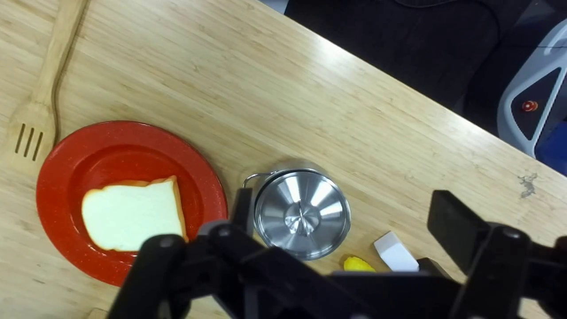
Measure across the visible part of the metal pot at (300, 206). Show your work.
Physical span ≈ 13.7 cm
Edges: (279, 163), (319, 257)
Span in pixels = √((319 − 279)² + (257 − 163)²) = 102 px
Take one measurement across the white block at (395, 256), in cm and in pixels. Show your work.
Physical span ≈ 3.6 cm
Edges: (386, 264), (406, 248)
Span in pixels = √((406 − 386)² + (264 − 248)²) = 26 px
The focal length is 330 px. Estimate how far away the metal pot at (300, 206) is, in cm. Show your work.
Depth = focal length × physical span / span in pixels = 330 × 13.7 / 102 = 44.3 cm
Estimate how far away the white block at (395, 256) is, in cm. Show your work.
Depth = focal length × physical span / span in pixels = 330 × 3.6 / 26 = 45.7 cm
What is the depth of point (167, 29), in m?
0.40
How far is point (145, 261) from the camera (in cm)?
9.8
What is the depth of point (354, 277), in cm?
9.6
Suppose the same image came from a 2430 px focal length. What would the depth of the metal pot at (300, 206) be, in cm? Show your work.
Depth = focal length × physical span / span in pixels = 2430 × 13.7 / 102 = 326.4 cm
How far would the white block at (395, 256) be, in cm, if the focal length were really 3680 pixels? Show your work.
Depth = focal length × physical span / span in pixels = 3680 × 3.6 / 26 = 509.5 cm
